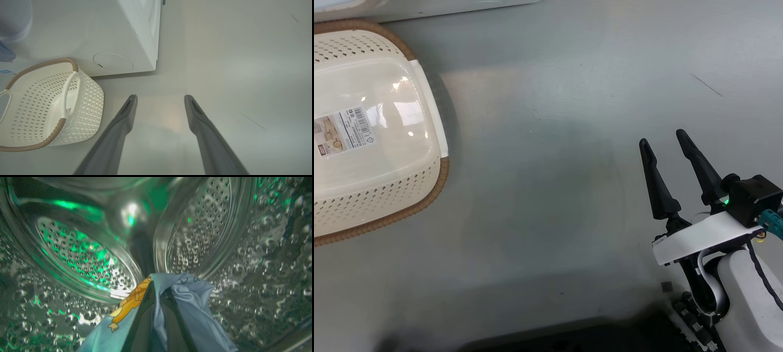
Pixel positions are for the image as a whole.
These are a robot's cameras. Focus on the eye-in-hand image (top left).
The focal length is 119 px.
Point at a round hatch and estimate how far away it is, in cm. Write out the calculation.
Position in the image: (113, 61)
Edges: (93, 57), (132, 67)
Apparent size = √((132 − 93)² + (67 − 57)²) = 40 px
Physical size ≈ 10.8 cm
Distance = focal length × physical size ÷ apparent size = 119 × 10.8 ÷ 40 = 32.1 cm
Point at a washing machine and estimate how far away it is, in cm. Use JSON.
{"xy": [117, 29], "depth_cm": 23.4}
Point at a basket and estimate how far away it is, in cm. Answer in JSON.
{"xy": [90, 102], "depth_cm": 32.2}
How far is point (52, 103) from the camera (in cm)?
45.0
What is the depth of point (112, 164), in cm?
6.3
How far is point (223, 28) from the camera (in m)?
0.406
